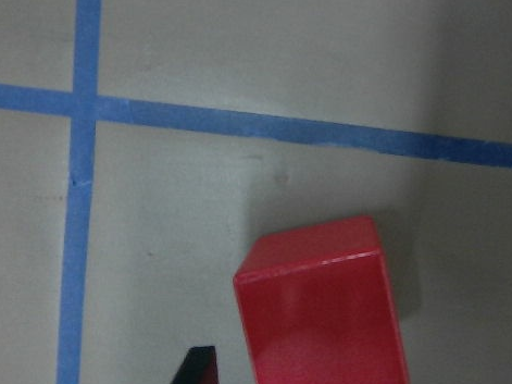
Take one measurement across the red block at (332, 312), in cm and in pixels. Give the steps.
Actual span ≈ 4.8 cm
Edge pixels: (245, 331), (391, 301)
Span in pixels = √((391 − 245)² + (331 − 301)²) = 149 px
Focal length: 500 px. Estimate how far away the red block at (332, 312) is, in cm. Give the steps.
Depth = focal length × actual span / span in pixels = 500 × 4.8 / 149 = 16.1 cm
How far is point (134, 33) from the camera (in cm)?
19.6
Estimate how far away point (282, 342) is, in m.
0.162
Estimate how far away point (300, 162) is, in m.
0.201
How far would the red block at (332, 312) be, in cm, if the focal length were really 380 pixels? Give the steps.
Depth = focal length × actual span / span in pixels = 380 × 4.8 / 149 = 12.2 cm
